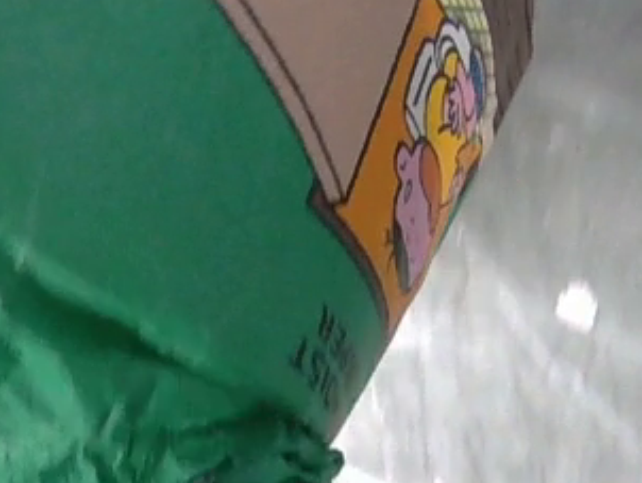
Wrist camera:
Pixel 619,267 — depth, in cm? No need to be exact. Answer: Approximately 21 cm.
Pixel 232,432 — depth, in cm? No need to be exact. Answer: Approximately 10 cm.
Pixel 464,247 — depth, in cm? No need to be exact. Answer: Approximately 22 cm.
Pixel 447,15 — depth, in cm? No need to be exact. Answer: Approximately 13 cm.
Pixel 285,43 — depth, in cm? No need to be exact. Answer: Approximately 10 cm.
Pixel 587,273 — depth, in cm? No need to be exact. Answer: Approximately 21 cm.
